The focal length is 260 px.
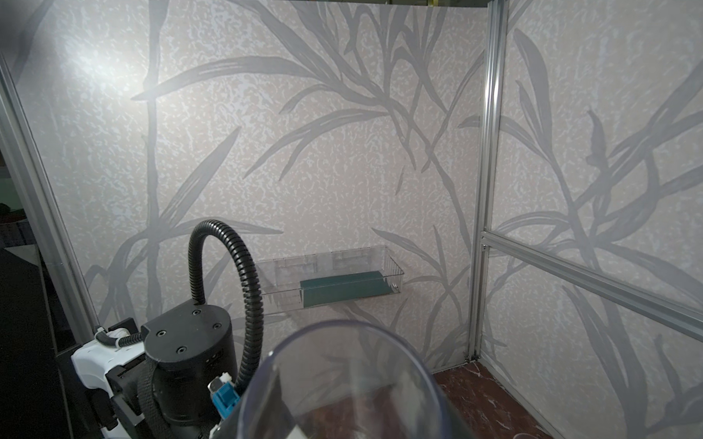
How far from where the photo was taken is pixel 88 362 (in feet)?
0.951

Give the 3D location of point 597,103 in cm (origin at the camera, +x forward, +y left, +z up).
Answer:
(51.6, -45.5, 20.2)

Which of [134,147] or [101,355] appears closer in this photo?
[101,355]

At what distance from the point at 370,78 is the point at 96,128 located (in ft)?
1.911

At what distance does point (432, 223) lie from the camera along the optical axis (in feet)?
2.537

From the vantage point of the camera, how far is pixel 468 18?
2.193ft

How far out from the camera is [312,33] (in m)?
0.576

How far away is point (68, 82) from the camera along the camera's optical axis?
18.75 inches

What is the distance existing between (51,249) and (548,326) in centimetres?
111.2

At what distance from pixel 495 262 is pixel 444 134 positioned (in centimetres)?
38.0

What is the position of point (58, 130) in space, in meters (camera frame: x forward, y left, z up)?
(0.487, 0.570, 0.162)

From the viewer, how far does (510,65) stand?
668 mm

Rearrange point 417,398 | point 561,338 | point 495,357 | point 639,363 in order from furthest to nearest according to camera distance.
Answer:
point 495,357, point 561,338, point 639,363, point 417,398

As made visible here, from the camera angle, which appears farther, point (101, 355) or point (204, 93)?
point (204, 93)

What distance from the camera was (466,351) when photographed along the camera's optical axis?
91.4cm

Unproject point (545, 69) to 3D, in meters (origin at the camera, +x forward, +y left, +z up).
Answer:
(0.596, -0.417, 0.304)

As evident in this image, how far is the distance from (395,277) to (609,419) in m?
0.497

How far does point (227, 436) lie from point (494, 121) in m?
0.825

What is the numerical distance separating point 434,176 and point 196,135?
1.948 feet

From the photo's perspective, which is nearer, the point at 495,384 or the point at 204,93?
the point at 204,93

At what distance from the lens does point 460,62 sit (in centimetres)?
68.8

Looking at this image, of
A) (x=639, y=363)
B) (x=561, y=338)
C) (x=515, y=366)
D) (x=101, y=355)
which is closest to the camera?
(x=101, y=355)

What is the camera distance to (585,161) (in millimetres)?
544
